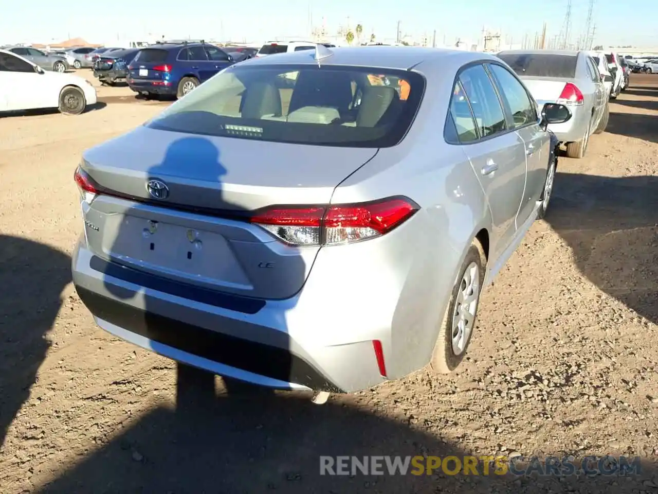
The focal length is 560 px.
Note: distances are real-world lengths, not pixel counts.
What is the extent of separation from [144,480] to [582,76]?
8370 millimetres

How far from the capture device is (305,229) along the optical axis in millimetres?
2064

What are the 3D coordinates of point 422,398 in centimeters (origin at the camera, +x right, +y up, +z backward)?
(48, -78, -291)

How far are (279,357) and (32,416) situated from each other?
4.77 feet

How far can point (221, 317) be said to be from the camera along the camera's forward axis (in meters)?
2.22

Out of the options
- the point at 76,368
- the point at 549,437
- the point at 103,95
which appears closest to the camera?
the point at 549,437

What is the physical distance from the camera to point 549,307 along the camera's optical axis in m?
3.91

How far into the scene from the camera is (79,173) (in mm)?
2605

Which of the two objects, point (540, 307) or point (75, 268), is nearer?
point (75, 268)

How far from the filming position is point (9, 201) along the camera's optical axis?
6.11 metres

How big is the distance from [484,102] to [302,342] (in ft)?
6.84

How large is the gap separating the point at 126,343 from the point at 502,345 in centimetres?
228

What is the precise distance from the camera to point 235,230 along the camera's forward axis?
212cm

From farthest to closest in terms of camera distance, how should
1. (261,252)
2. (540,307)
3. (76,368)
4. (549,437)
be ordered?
(540,307) → (76,368) → (549,437) → (261,252)

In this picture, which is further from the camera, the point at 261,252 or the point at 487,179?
the point at 487,179

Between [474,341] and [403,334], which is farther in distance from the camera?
[474,341]

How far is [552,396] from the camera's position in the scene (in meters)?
2.91

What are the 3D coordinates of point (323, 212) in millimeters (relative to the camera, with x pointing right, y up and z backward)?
(-22, 125, -2049)

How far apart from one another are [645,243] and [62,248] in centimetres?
507

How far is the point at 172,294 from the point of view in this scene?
234 cm

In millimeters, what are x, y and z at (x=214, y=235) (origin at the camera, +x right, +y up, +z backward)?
(-447, 43, -2182)

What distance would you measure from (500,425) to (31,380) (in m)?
2.47

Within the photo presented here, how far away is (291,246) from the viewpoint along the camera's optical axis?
6.84 ft
